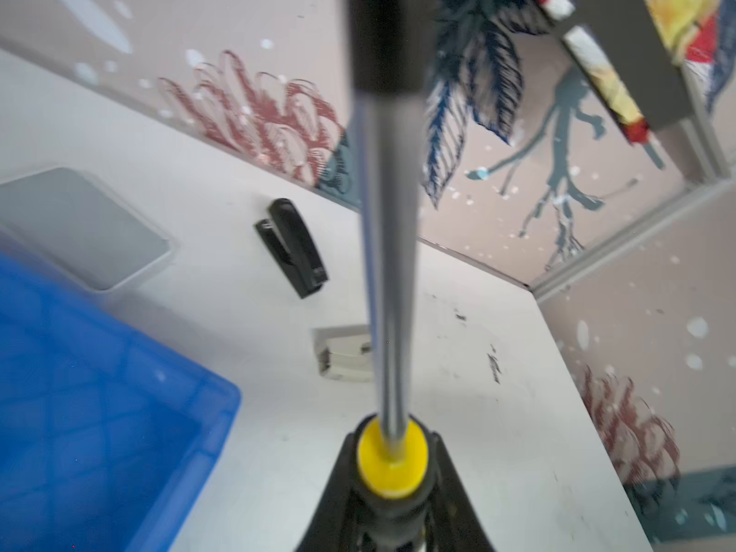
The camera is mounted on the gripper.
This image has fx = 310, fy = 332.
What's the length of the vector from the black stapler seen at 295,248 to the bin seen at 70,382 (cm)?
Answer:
19.3 cm
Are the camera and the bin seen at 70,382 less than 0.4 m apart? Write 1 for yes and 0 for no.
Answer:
1
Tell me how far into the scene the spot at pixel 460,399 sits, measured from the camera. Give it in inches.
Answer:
16.3 in
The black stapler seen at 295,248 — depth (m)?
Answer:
0.342 m
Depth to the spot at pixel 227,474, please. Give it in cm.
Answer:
23.7 cm
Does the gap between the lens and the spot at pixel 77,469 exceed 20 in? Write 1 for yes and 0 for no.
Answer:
0
